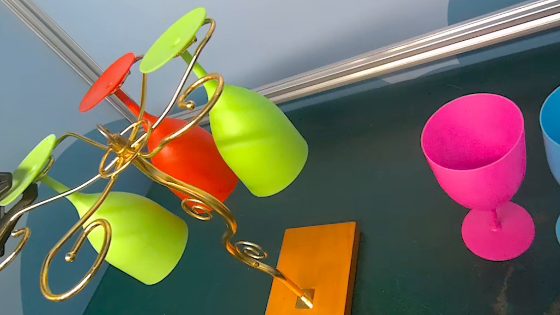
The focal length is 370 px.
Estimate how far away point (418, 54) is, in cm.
58.4
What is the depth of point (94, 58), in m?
0.881
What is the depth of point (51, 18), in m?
0.819
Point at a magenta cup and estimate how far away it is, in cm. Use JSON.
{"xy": [472, 140], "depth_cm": 37.7}
